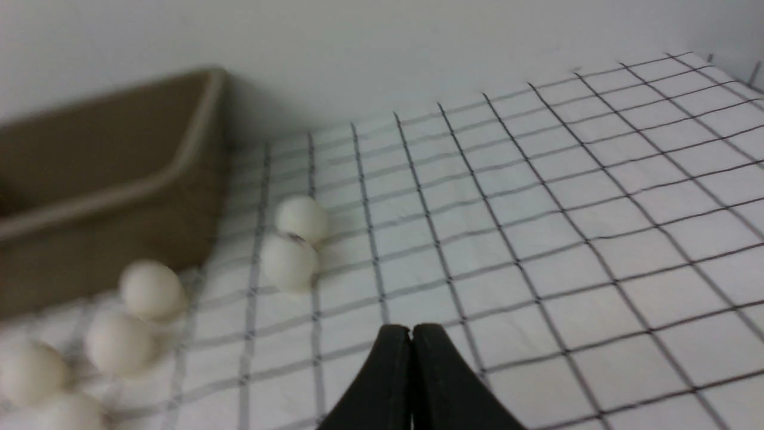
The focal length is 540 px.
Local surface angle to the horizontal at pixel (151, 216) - 73 deg
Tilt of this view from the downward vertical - 56 deg
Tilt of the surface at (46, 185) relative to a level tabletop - 86 deg
